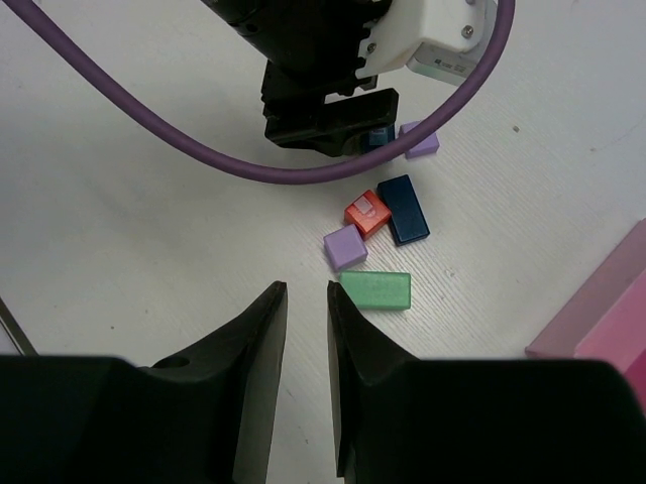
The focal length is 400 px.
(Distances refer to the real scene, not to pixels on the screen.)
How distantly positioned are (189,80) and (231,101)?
5.3 cm

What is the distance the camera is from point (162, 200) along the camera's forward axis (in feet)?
1.257

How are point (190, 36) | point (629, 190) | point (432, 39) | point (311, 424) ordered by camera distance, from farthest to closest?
point (190, 36)
point (629, 190)
point (311, 424)
point (432, 39)

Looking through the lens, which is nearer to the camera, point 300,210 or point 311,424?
point 311,424

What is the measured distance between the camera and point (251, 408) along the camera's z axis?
0.299 feet

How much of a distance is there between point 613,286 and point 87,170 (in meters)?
0.483

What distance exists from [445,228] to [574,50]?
0.756 feet

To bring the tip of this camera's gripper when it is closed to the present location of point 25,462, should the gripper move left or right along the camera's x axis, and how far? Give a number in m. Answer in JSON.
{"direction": "left", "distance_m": 0.016}

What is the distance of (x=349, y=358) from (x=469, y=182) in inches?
13.00

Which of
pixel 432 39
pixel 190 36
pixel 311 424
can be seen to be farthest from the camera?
pixel 190 36

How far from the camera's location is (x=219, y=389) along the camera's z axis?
6.3 centimetres

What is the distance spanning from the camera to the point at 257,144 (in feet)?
1.279

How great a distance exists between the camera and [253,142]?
1.281 feet

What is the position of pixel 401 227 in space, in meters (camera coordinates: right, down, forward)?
(0.069, -0.018, 0.350)

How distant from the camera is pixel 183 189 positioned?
0.384 m

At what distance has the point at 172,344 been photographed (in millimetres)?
355

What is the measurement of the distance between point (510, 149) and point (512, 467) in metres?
0.399

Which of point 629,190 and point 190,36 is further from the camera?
point 190,36

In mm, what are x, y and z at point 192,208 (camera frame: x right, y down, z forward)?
(-126, -38, 380)

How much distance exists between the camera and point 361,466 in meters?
0.072

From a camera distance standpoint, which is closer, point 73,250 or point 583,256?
point 583,256

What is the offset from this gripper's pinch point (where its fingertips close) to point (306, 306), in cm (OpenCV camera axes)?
(-0.9, 3.6, 20.7)

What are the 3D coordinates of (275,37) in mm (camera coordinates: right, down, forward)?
(-27, -119, 222)

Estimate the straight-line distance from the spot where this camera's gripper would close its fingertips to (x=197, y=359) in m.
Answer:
0.074

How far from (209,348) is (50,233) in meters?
0.385

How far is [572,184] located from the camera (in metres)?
0.366

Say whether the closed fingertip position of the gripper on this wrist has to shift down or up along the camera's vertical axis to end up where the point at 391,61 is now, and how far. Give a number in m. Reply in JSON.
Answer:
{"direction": "up", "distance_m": 0.120}
